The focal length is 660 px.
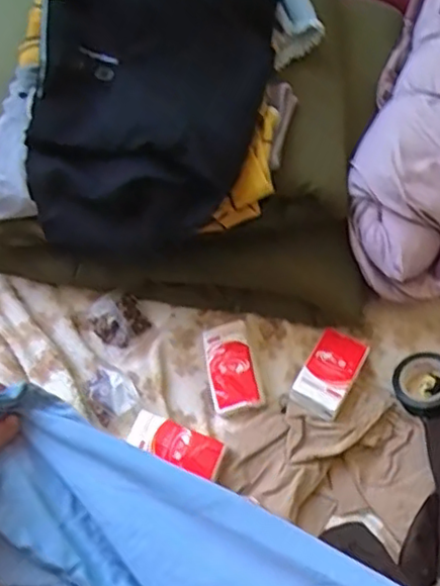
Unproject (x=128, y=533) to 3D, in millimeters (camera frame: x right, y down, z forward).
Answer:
(-70, 184, 507)

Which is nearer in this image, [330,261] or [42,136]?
[42,136]

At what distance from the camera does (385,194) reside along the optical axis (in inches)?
26.55

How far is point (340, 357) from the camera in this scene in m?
0.729

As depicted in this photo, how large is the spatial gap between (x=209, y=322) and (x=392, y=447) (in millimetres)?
248

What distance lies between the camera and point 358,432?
0.699 m

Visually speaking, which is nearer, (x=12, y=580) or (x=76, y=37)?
(x=12, y=580)

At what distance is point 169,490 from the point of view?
52.3 cm

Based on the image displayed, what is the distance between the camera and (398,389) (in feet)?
2.400

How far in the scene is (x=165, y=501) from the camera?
0.519 m

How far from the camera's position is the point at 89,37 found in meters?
0.652

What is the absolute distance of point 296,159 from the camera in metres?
0.672

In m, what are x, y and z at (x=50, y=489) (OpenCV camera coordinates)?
(-0.138, 0.160, 0.540)

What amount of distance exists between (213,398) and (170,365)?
66 millimetres

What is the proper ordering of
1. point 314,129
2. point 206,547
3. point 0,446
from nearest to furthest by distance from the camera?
point 206,547 → point 0,446 → point 314,129

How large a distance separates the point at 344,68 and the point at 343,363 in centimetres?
34.0

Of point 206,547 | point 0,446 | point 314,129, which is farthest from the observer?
point 314,129

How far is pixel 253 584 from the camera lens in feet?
1.572

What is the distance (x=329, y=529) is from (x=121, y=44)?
532 millimetres

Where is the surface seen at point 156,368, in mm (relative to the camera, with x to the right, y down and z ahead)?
(-73, 87, 763)

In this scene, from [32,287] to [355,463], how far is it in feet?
1.396

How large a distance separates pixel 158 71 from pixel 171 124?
7.7cm
